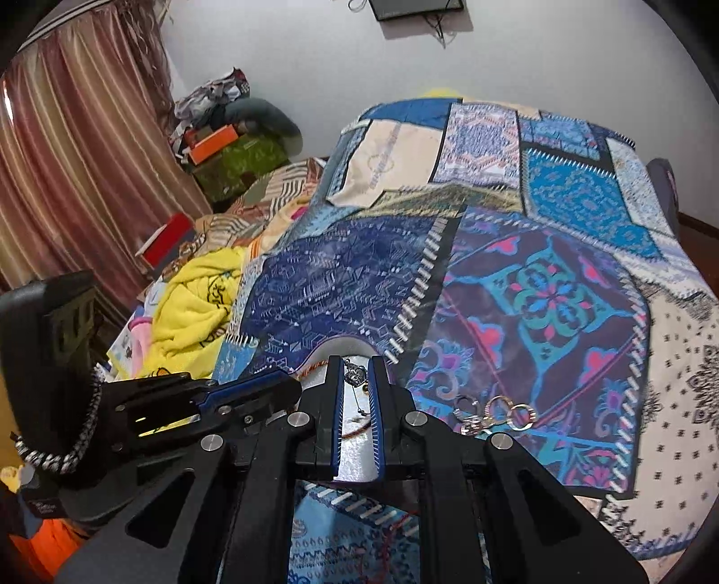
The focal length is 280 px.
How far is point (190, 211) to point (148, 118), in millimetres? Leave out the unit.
751

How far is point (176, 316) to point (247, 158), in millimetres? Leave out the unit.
1244

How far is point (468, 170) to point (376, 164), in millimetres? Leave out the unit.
179

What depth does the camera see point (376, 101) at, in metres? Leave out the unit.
1.151

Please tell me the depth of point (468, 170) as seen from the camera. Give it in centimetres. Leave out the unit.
43.7

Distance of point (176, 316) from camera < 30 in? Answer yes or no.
yes

